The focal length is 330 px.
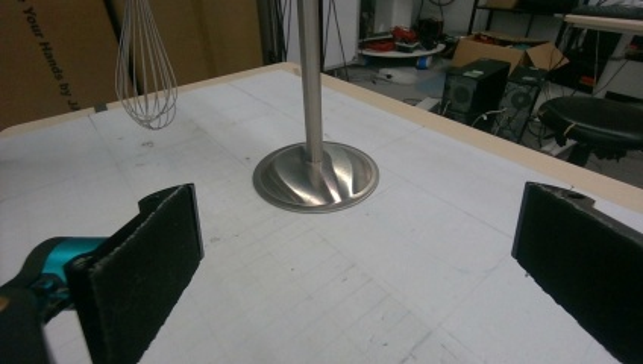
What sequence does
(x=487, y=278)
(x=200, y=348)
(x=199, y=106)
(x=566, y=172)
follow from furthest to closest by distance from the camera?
1. (x=199, y=106)
2. (x=566, y=172)
3. (x=487, y=278)
4. (x=200, y=348)

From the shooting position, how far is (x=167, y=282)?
71mm

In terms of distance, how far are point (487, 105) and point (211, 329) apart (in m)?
1.868

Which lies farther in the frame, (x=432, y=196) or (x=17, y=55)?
(x=17, y=55)

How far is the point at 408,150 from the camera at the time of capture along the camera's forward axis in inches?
17.07

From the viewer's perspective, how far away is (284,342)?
0.740 feet

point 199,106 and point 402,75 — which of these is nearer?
point 199,106

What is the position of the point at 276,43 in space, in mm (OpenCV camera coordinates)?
(-260, -810, 1926)

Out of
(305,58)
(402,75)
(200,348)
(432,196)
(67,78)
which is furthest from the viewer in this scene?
(402,75)

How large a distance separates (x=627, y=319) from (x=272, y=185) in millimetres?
327

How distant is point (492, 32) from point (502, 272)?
3.434 meters

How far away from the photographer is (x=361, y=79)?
107.76 inches

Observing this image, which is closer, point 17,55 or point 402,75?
point 17,55

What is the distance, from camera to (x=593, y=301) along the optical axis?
0.068 metres

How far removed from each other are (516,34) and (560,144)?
8.175 feet

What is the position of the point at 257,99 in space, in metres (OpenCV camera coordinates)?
(-0.116, -0.149, 0.599)

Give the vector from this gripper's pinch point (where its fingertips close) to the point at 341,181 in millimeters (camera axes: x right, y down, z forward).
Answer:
(14, -7, 254)

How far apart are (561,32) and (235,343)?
3.404 metres

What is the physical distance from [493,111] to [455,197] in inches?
68.16

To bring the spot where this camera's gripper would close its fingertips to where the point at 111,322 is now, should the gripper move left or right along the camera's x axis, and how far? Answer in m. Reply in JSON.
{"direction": "left", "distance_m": 0.043}

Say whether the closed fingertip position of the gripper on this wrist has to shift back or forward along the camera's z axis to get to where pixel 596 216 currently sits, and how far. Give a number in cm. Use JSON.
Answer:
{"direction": "back", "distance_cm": 4.4}

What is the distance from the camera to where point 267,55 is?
1.964m

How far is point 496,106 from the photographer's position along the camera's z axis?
1823 millimetres

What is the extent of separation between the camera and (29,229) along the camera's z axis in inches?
12.79

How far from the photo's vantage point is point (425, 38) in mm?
3014

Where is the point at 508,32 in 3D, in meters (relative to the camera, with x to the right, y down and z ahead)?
(1.713, -1.361, 2.988)

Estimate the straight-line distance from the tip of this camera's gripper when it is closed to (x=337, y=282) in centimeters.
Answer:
17.0
